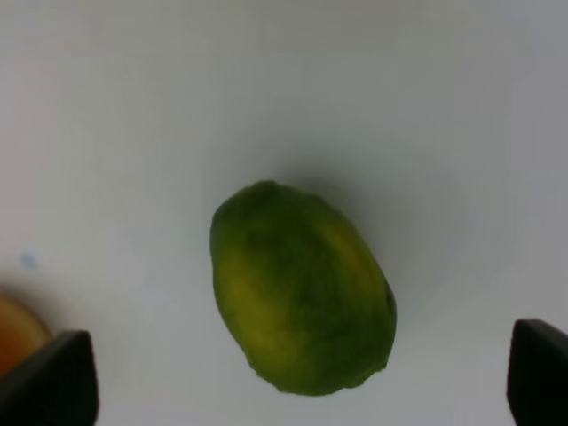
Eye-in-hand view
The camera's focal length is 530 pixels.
Query: How far is the green fruit at (304, 296) from the end of the gripper fingers?
Result: 6.8cm.
